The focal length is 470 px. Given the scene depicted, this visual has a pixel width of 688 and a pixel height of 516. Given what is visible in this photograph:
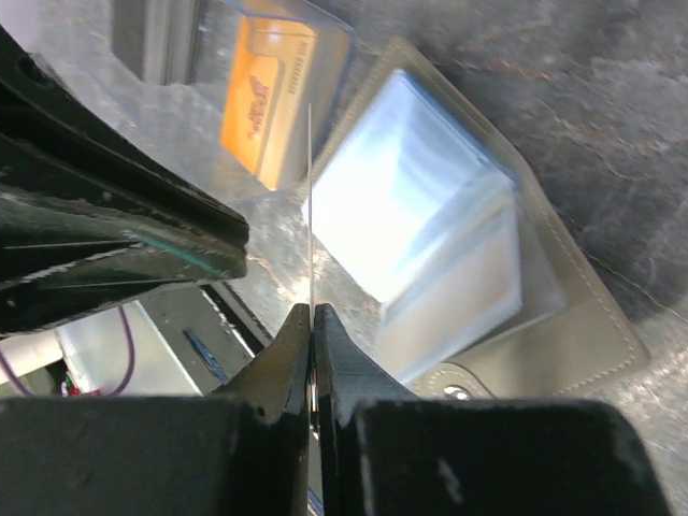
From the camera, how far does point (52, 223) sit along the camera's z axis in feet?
0.409

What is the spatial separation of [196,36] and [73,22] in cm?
24.0

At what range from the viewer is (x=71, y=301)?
14.7 cm

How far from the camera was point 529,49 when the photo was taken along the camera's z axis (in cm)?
17.3

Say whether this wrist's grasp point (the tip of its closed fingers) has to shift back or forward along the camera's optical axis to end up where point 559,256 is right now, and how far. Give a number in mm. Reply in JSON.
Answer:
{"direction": "forward", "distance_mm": 22}

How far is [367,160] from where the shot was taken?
21.3 cm

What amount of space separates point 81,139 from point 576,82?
0.529 feet

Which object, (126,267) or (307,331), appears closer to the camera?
(307,331)

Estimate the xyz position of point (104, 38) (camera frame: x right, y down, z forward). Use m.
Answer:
(-0.221, -0.203, 0.414)

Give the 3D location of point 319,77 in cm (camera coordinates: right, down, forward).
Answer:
(-1.2, -8.8, 22.6)

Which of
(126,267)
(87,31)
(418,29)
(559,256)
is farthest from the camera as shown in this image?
(87,31)

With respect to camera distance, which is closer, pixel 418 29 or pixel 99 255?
pixel 99 255

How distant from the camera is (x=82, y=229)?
12.9 cm

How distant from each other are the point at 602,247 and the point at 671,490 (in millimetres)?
96

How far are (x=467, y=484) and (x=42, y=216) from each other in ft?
0.430

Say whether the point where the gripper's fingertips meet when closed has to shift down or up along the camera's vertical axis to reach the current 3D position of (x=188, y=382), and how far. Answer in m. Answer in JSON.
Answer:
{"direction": "down", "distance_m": 0.112}

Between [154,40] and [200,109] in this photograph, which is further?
[200,109]

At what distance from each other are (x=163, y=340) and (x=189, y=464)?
502 millimetres

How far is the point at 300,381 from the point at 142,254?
0.275 feet

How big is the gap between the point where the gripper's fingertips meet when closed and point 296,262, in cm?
15.5

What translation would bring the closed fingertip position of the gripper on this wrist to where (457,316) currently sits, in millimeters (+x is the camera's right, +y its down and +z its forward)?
(49, 3, 15)

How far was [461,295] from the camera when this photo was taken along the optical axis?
6.60 inches

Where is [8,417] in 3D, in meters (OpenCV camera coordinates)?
(-0.024, 0.012, 0.032)

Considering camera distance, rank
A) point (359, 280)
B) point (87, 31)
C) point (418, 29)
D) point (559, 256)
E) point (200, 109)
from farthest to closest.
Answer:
1. point (87, 31)
2. point (200, 109)
3. point (359, 280)
4. point (418, 29)
5. point (559, 256)

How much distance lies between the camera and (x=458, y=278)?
177 mm

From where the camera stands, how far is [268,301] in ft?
1.110

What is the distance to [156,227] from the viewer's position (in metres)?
0.135
